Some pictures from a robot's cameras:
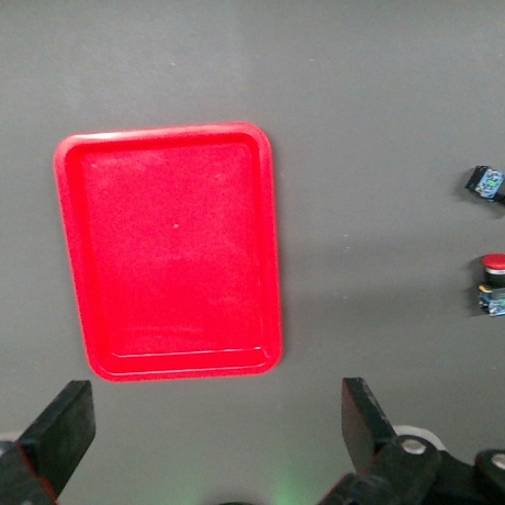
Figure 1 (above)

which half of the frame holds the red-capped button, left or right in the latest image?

right

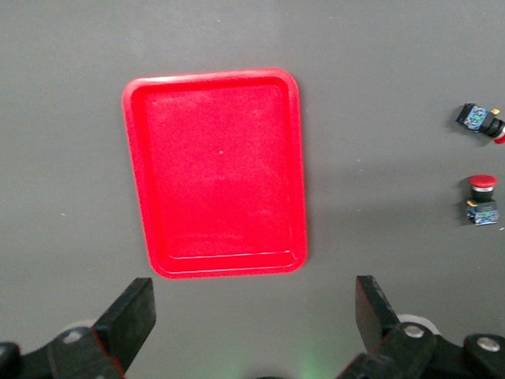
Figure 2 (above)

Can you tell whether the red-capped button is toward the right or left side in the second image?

right

